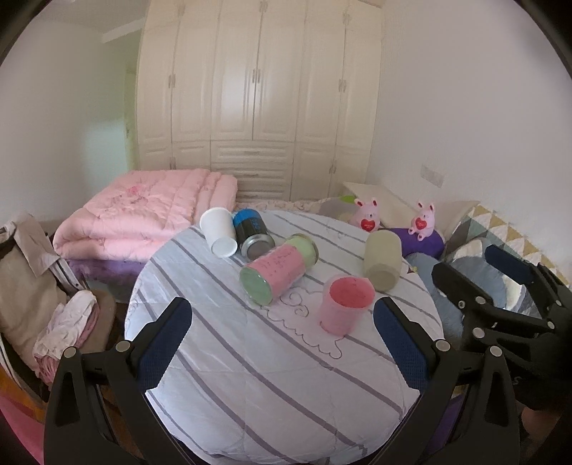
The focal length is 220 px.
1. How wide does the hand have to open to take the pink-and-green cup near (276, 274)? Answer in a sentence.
To fit around the pink-and-green cup near (276, 274), the fingers should spread 6.0 centimeters.
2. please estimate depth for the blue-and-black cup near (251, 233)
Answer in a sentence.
Along the camera's viewing axis, the blue-and-black cup near (251, 233) is 39.5 centimeters out.
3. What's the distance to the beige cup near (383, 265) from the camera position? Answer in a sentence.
Seen from the camera, the beige cup near (383, 265) lies at a depth of 34.0 centimeters.
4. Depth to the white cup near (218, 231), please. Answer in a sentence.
From the lens, the white cup near (218, 231) is about 40.0 centimeters away.
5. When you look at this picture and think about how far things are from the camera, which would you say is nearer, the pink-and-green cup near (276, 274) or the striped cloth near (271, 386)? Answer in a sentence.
Between the pink-and-green cup near (276, 274) and the striped cloth near (271, 386), the one more in the foreground is the striped cloth.
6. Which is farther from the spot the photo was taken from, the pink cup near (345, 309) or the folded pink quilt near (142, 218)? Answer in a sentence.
Measured from the camera, the farther of the pink cup near (345, 309) and the folded pink quilt near (142, 218) is the folded pink quilt.
